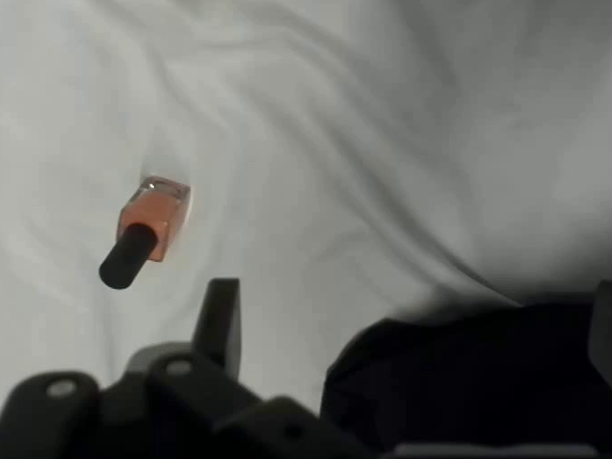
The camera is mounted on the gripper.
What's the camera depth reading for the coral nail polish bottle @ (152,215)? Round it. Answer: Approx. 34 centimetres
Teleop here, how wide is the coral nail polish bottle @ (152,215) so I can set the jaws? Round it. Answer: Approx. 3 centimetres
